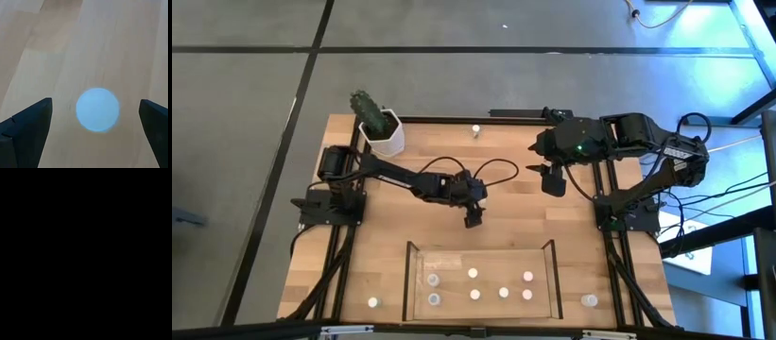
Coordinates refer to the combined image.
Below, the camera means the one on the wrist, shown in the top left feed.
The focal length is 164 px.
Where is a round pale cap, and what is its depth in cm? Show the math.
Pixel: (98, 110)
Endpoints: (75, 110), (119, 110)
Size in pixels = 119 - 75 = 44 px
Actual size ≈ 2.6 cm
Distance from the camera = focal length · actual size / size in pixels = 164 · 2.6 / 44 = 9.7 cm
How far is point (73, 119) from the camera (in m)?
0.158
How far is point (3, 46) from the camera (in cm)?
18.8
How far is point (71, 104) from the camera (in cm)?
16.3
